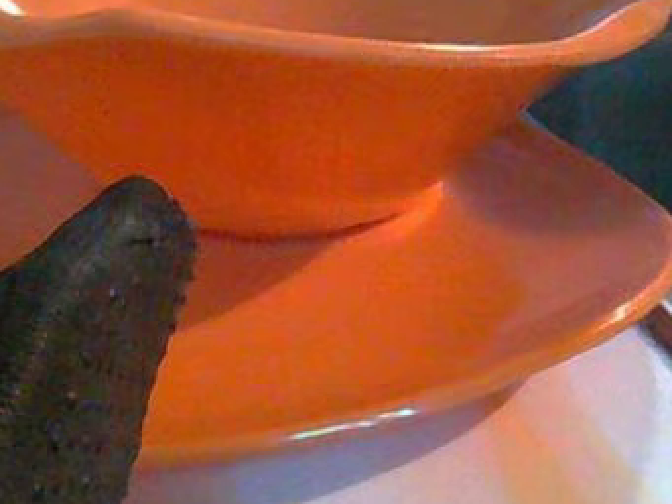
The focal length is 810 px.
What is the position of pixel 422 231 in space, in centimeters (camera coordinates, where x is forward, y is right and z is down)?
(21.6, 2.4, -0.6)

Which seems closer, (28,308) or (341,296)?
(28,308)

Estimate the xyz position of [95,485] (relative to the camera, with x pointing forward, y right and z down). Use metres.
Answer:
(0.077, -0.022, 0.021)

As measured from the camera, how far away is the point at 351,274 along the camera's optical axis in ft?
0.653

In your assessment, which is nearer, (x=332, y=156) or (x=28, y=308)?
(x=28, y=308)

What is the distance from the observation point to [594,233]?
20.0cm

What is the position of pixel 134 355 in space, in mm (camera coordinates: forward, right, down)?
(86, -21, 11)

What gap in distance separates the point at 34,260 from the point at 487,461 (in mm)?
107

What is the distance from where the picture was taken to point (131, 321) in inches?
3.35

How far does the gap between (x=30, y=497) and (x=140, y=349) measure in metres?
0.024

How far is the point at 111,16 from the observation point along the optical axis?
0.426 feet

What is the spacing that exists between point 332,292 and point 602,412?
6.6 cm

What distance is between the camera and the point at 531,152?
0.252m

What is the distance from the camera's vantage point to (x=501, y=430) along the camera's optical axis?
0.165m

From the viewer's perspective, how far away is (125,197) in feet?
0.303

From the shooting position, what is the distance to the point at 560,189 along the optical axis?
227 millimetres

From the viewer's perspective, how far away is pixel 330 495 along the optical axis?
5.86 inches
